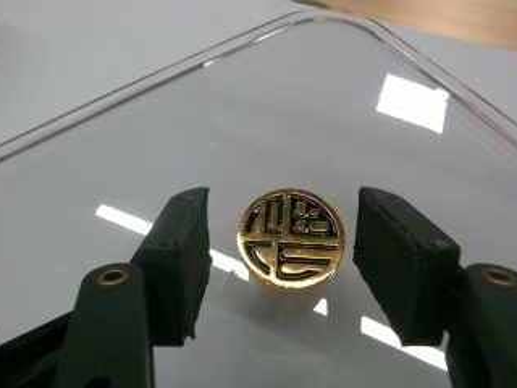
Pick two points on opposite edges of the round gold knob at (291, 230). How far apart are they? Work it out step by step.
Real span ≈ 3.3 cm
Edges: (291, 189), (291, 288)
Span in the image = 288 − 189 = 99 px
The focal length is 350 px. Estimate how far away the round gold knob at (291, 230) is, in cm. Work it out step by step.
Distance from the camera = focal length × real span / span in the image = 350 × 3.3 / 99 = 11.7 cm
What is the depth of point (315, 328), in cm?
12.8
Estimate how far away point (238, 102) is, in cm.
18.4
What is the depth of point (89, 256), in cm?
14.7
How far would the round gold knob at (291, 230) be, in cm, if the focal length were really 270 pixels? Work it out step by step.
Distance from the camera = focal length × real span / span in the image = 270 × 3.3 / 99 = 9.0 cm
